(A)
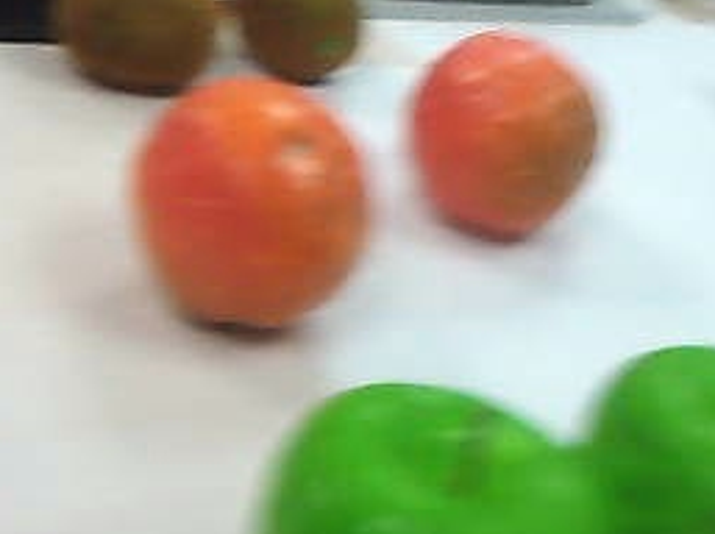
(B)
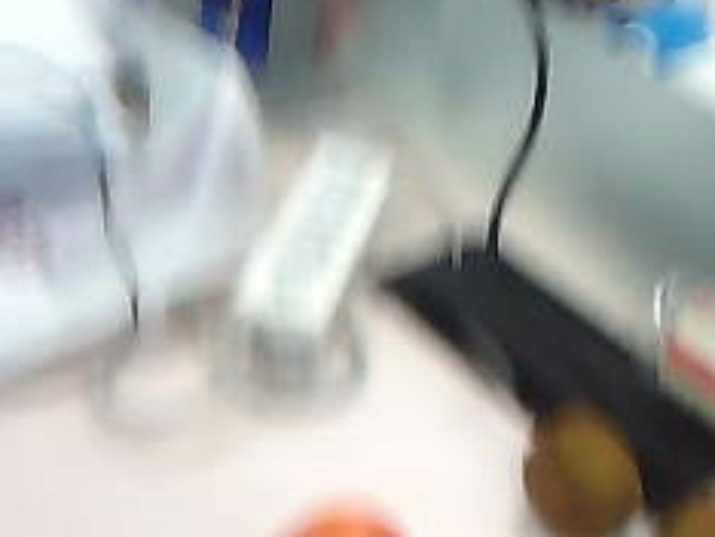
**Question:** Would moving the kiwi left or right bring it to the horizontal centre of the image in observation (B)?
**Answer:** left

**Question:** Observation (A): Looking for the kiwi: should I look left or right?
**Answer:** left

